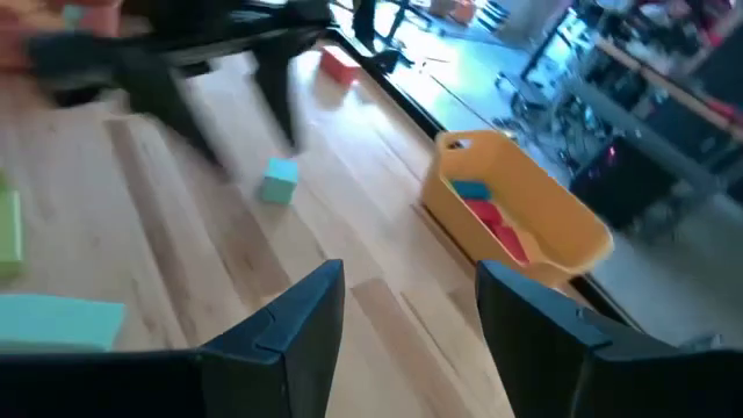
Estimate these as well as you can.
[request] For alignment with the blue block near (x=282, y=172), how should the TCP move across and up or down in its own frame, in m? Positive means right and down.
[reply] -0.100, 0.035
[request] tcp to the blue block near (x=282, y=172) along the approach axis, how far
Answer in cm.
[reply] 24.6
